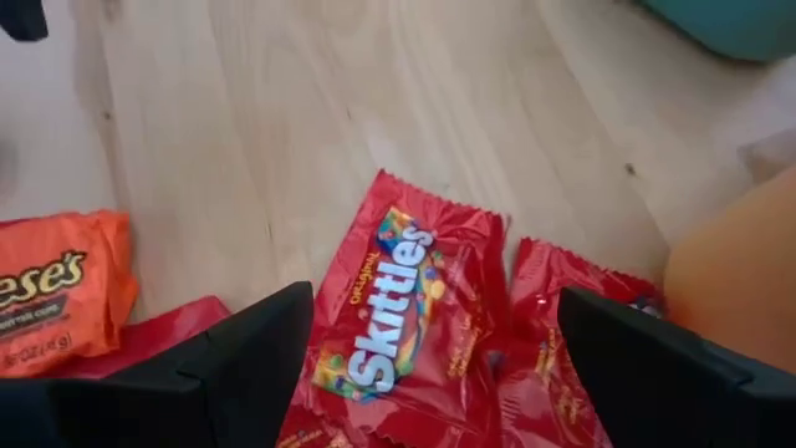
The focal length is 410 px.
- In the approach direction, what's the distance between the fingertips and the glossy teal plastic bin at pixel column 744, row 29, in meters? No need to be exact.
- The glossy teal plastic bin at pixel column 744, row 29: 0.08 meters.
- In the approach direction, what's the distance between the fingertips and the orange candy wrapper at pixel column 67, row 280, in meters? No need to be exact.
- The orange candy wrapper at pixel column 67, row 280: 0.02 meters.
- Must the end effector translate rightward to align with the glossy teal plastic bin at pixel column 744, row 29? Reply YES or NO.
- YES
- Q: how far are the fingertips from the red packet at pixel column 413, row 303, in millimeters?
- It's 21 millimeters.
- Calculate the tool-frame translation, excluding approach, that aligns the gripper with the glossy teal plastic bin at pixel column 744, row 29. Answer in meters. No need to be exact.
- In the gripper frame, pointing the fingers straight at the glossy teal plastic bin at pixel column 744, row 29 calls for a shift of 0.12 meters to the right and 0.07 meters up.
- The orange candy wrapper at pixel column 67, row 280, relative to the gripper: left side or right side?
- Left, as far as I can tell.
